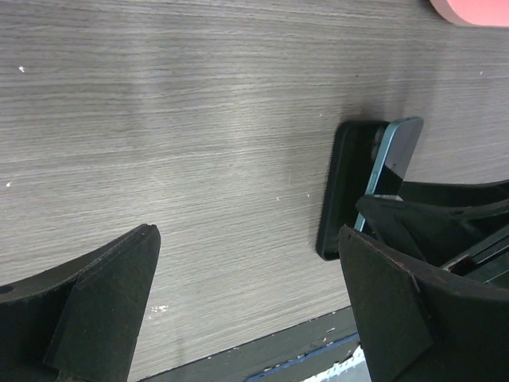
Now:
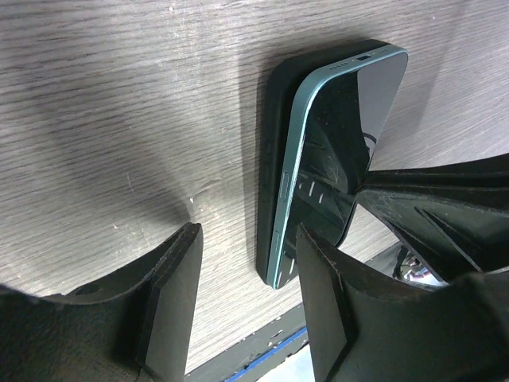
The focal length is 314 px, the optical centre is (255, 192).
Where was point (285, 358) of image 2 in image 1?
[333, 365]
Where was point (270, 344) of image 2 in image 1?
[324, 339]
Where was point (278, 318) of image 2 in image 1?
[333, 313]
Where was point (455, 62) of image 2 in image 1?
[443, 150]
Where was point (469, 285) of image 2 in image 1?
on the gripper
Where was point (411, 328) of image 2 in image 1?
on the gripper
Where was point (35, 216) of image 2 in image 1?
[256, 184]
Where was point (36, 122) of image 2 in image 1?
[271, 146]
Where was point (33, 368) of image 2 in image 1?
on the gripper
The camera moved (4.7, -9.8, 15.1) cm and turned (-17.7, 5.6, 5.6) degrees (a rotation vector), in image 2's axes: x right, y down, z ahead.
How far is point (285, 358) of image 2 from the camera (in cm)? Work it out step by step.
Match in image 1: (333, 365)
Lens distortion: small
Corrected for the turn = (333, 365) rotated by (17.7, -5.6, -5.6) degrees = (305, 246)
Parallax in y = 246 - 358 = -112 px
Pixels from centre = 246 - 192 = 54 px
Depth = (focal length * move down - pixels from centre * move ahead) / parallax = (314 * (-9.8) - 54 * 15.1) / (-112) = (-3077.2 - 815.4) / (-112) = -3892.6 / (-112) = 34.8 cm
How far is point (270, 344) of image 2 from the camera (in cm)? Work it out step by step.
Match in image 1: (324, 339)
Lens distortion: small
Corrected for the turn = (324, 339) rotated by (17.7, -5.6, -5.6) degrees = (296, 226)
Parallax in y = 226 - 344 = -118 px
Pixels from centre = 226 - 192 = 34 px
Depth = (focal length * move down - pixels from centre * move ahead) / parallax = (314 * (-9.8) - 34 * 15.1) / (-118) = (-3077.2 - 513.4) / (-118) = -3590.6 / (-118) = 30.4 cm
